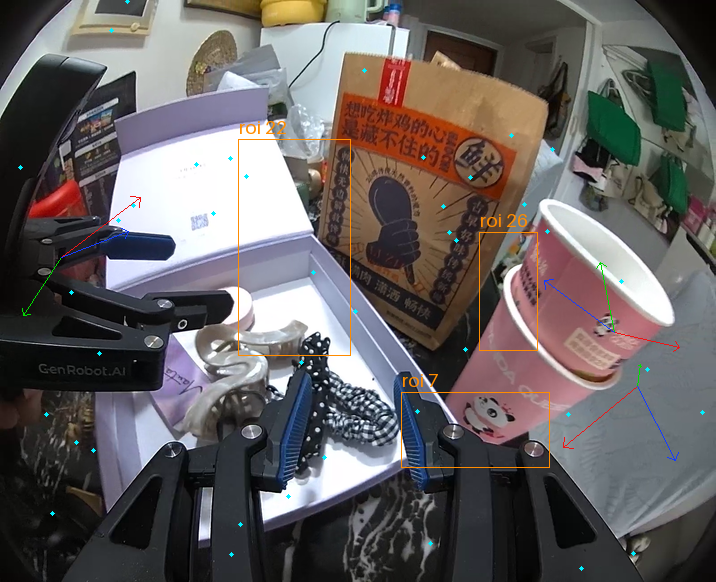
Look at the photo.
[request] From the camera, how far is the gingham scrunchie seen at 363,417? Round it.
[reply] About 7 inches from the camera.
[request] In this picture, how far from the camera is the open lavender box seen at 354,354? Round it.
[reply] Close to 10 inches.
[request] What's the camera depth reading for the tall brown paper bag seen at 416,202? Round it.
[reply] Maybe 8 inches.
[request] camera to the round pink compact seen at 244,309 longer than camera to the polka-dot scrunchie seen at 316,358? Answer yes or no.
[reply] yes
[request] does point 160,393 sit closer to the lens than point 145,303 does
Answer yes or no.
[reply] no
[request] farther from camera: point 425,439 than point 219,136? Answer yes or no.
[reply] no
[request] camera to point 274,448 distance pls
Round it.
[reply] It's roughly 3 inches from the lens.
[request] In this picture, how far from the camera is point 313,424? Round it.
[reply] Point 313,424 sits about 6 inches away.
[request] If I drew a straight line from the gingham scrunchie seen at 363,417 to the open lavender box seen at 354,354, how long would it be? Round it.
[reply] It's about 3 inches.
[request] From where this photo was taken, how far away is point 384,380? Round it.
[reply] Roughly 8 inches from the viewpoint.
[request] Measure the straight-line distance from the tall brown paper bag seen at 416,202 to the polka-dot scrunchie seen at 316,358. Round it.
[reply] About 5 inches apart.
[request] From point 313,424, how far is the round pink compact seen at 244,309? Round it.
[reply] It's about 5 inches.
